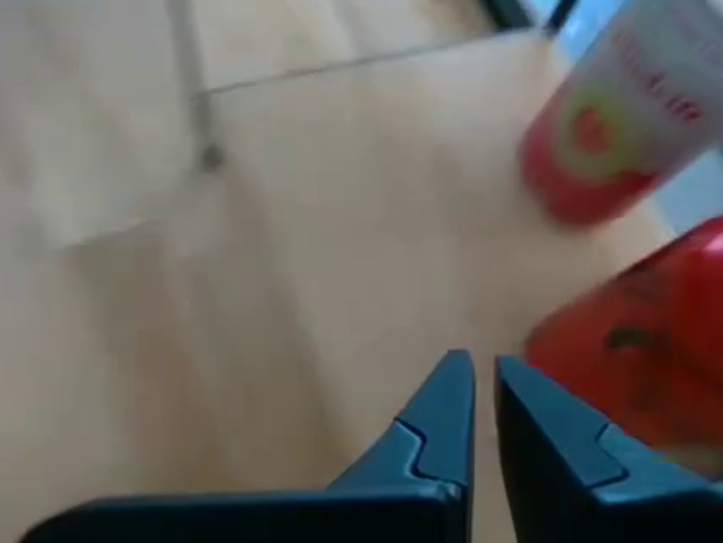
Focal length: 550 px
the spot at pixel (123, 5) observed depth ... 319 mm.
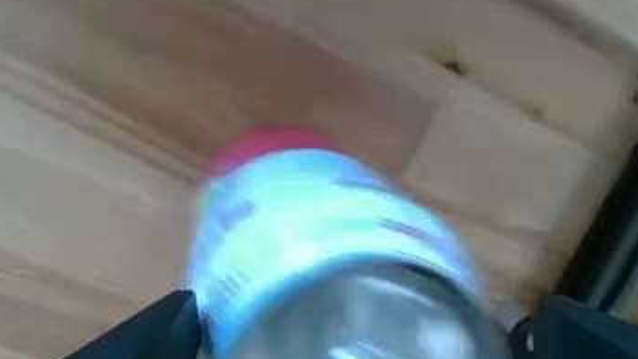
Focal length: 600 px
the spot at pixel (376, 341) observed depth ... 109 mm.
